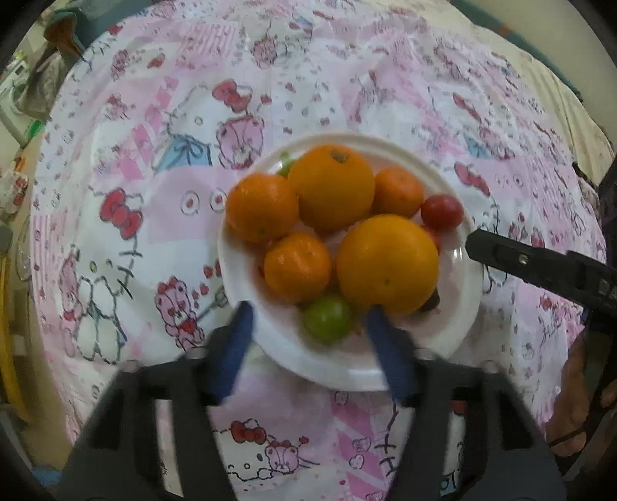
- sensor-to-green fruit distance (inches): 5
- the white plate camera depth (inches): 5
